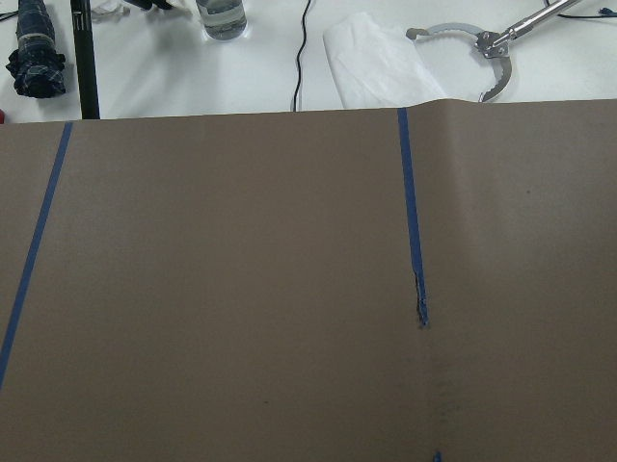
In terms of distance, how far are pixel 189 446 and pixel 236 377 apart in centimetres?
6.8

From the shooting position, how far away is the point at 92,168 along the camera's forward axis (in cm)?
52.0

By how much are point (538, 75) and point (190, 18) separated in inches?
20.67

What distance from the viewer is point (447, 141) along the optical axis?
1.636 ft

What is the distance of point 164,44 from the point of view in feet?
2.29

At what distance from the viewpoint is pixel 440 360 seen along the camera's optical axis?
0.40 metres

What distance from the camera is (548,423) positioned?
0.38 metres

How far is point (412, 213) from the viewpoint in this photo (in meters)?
0.47

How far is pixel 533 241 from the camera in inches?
17.44

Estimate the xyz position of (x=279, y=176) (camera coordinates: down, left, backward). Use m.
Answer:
(-0.063, 0.033, -0.497)

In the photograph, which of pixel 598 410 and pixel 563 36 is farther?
pixel 563 36

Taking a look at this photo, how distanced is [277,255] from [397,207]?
0.445 ft

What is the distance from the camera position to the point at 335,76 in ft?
2.07

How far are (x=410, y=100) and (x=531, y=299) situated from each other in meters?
0.30

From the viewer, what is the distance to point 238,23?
2.221ft

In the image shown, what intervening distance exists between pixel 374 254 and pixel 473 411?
6.53 inches

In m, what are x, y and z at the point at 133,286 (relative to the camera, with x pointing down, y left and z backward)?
(0.054, 0.178, -0.456)

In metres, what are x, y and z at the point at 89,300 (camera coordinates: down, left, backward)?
(0.068, 0.222, -0.453)

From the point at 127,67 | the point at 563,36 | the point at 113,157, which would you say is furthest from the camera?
the point at 127,67

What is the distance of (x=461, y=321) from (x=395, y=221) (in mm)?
117

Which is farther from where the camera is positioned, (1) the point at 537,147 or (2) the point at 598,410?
(1) the point at 537,147

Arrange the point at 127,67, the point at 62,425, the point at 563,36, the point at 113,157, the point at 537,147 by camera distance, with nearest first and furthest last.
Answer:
the point at 62,425, the point at 537,147, the point at 113,157, the point at 563,36, the point at 127,67

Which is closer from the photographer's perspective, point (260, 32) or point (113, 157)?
point (113, 157)
